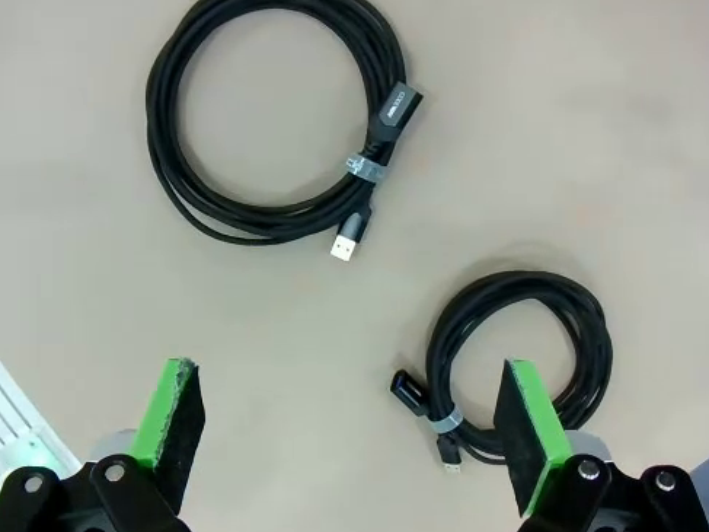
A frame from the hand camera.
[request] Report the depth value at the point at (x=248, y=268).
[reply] The estimated depth of the point at (x=248, y=268) from the camera is 0.32 metres.
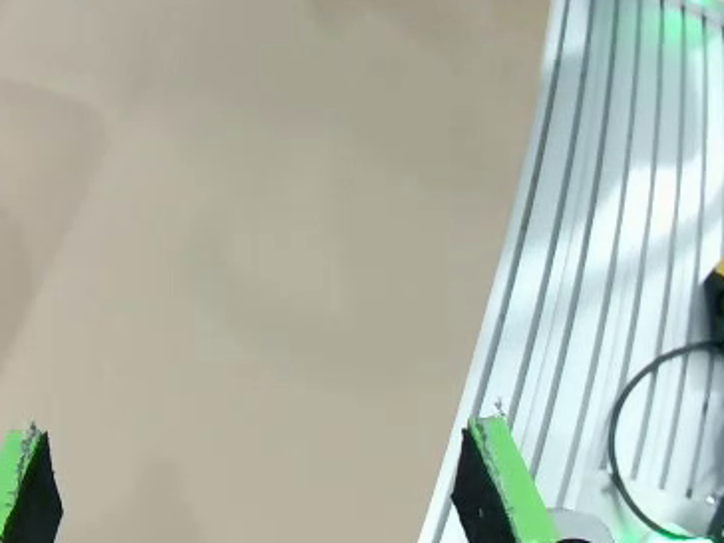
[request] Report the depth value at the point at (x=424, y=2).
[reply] The estimated depth of the point at (x=424, y=2) from the camera is 0.54 metres.
